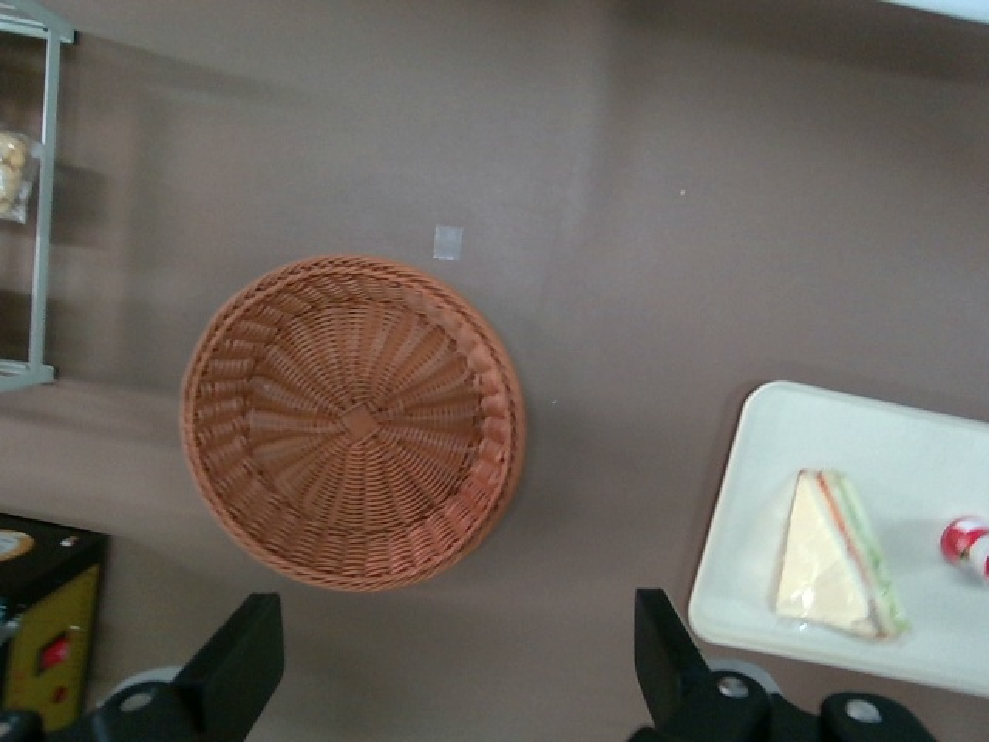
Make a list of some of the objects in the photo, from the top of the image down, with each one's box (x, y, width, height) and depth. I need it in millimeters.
- brown wicker basket: [182, 257, 343, 334], 557 mm
- white tray: [689, 382, 300, 315], 570 mm
- black and yellow box: [0, 513, 108, 218], 502 mm

